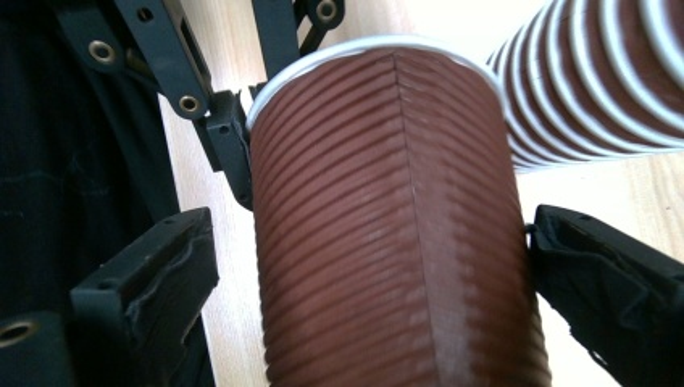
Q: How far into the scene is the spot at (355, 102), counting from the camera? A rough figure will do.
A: It's about 0.08 meters away.
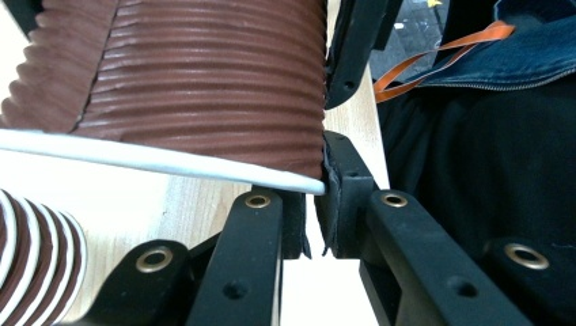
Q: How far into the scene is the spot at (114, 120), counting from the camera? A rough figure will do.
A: It's about 0.06 meters away.
